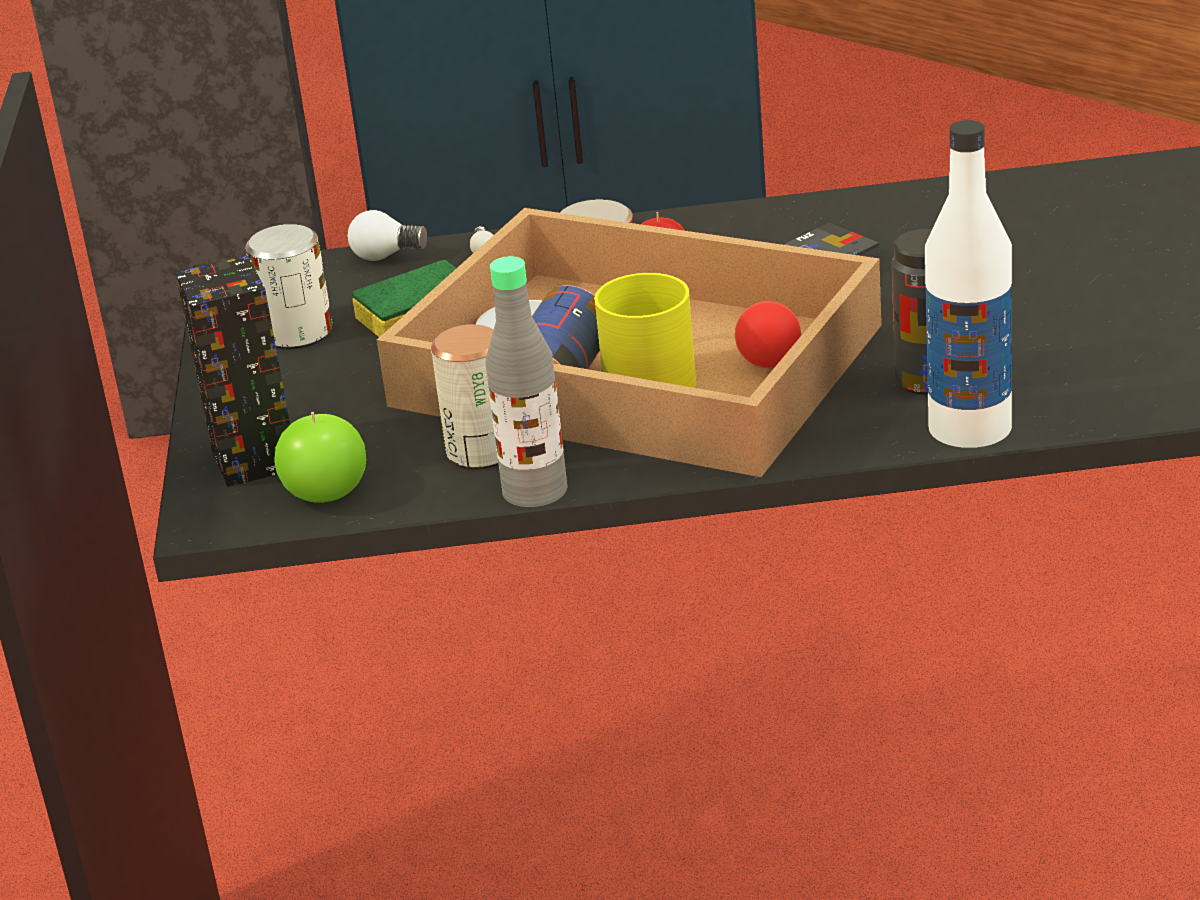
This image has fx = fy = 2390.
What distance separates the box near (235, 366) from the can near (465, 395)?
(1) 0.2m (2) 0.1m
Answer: 1
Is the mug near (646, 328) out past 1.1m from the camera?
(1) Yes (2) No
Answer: 1
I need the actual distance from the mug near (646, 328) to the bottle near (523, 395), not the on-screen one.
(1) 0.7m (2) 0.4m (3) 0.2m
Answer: 3
